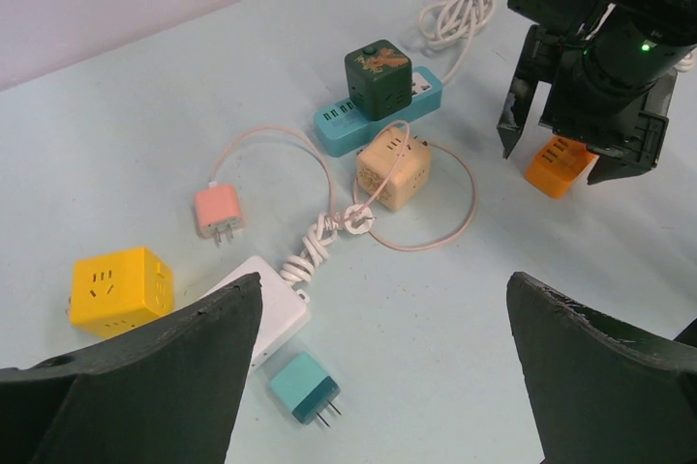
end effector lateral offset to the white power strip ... left 87mm
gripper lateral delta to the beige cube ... left 8mm
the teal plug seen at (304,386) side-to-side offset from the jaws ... left 67mm
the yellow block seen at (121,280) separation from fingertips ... 299mm
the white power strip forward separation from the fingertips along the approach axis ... 98mm
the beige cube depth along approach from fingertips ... 243mm
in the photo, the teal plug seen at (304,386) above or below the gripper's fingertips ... below
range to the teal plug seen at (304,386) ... 340mm
